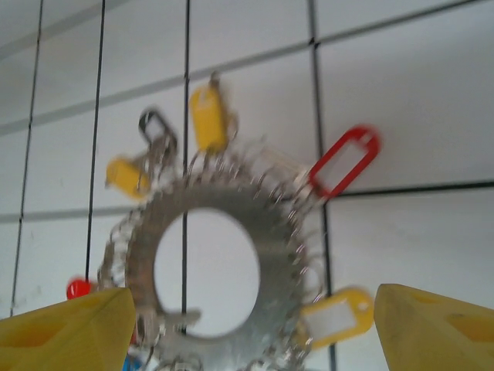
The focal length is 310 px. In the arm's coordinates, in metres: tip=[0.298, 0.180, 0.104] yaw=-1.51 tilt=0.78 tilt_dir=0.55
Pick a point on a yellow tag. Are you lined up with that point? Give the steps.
Yellow tag: pixel (122, 174)
Going straight down, the gripper lands at: (321, 276)
Offset right in the image ≈ -0.155 m
Offset up in the image ≈ 0.079 m
Image right, in the arm's axes = (cos(yaw), sin(yaw)) = (cos(-1.51), sin(-1.51)) = (0.061, -0.998)
Image up, in the arm's axes = (-sin(yaw), cos(yaw)) = (0.998, 0.061)
Move = offset right × image right + offset up × image up = -0.155 × (0.061, -0.998) + 0.079 × (0.998, 0.061) = (0.069, 0.160) m
Target = tip + move = (0.298, 0.180) + (0.069, 0.160) = (0.367, 0.340) m
Length of the move = √(0.069² + 0.160²) = 0.174 m
Lined up (within 0.02 m)? 0.174 ≥ 0.02, so no
